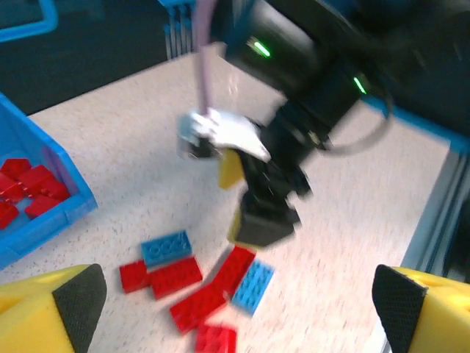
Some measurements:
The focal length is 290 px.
Operator: How far is it, along the gripper's heading, from the fingertips to the bricks at (176, 278)?
A: 22.4 inches B: 13.1 inches C: 7.7 inches D: 38.3 inches
Robot: C
Operator: how much left or right till im lined up with the bricks at (176, 278)
A: 3.1 inches right B: 3.1 inches left
Robot: B
